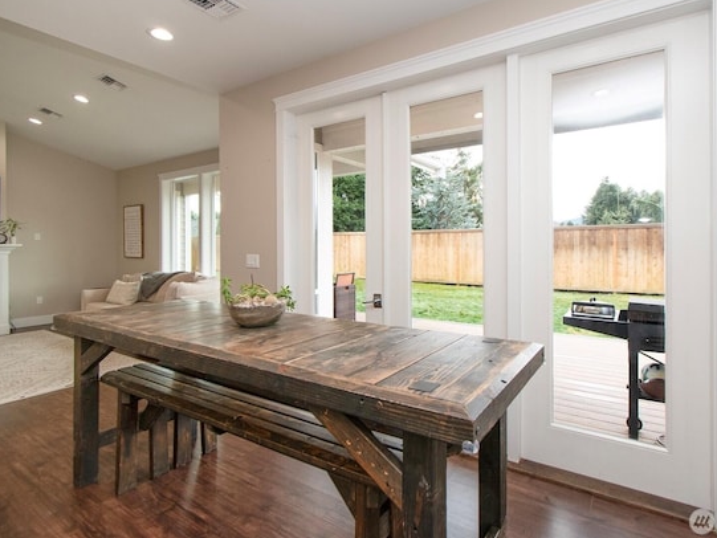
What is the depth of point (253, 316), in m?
1.642
